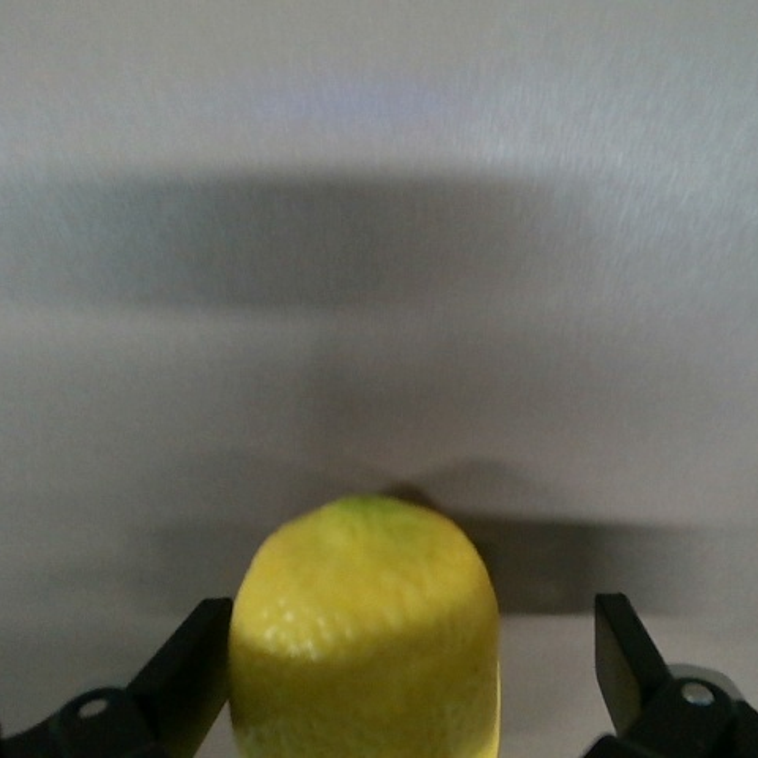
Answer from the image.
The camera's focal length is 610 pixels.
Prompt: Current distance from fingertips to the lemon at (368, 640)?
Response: 1.9 inches

